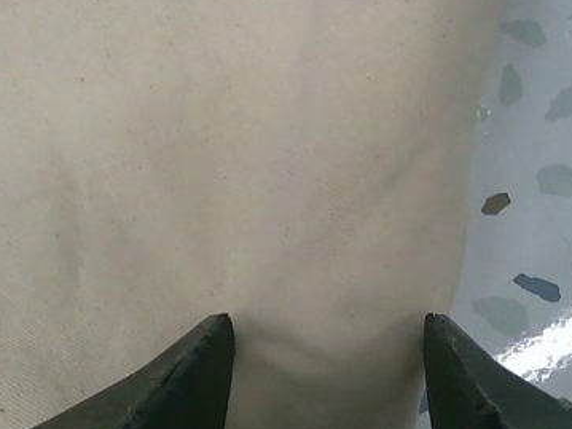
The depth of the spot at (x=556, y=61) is 205 millimeters.
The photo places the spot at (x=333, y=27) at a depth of 177 millimeters.
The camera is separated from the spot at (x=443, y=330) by 129 millimeters.
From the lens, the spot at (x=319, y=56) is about 178 millimeters away.
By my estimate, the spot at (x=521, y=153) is 203 millimeters from the camera.
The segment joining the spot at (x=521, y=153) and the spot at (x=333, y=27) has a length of 78 millimeters.
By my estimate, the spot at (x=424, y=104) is 167 millimeters from the camera.
